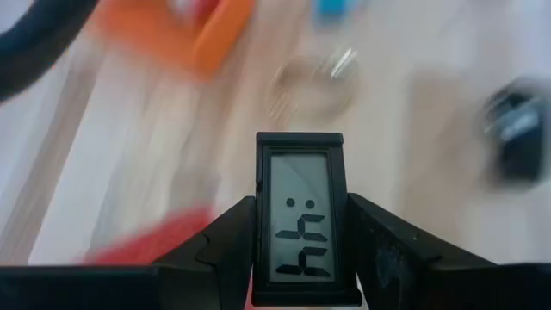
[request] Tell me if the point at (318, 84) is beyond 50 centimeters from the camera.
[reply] No
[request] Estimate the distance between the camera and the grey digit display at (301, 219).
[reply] 10.2 centimeters
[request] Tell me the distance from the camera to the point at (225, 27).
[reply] 20.9 centimeters
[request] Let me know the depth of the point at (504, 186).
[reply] 20.1 centimeters
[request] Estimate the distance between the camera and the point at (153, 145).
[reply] 22.7 centimeters
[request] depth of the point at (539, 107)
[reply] 19.5 centimeters
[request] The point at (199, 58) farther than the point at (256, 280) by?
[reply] 9.6 centimeters
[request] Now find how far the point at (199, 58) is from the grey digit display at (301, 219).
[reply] 14.0 centimeters
